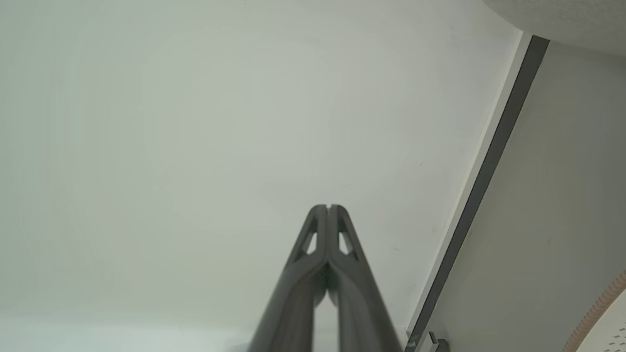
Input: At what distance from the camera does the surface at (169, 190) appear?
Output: 0.763 meters.
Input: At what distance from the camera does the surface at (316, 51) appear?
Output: 0.613 meters.
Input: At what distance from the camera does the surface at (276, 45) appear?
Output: 0.608 meters.
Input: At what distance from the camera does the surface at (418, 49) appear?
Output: 0.611 meters.
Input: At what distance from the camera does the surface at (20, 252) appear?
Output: 0.829 meters.
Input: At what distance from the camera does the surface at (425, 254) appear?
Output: 0.880 meters.
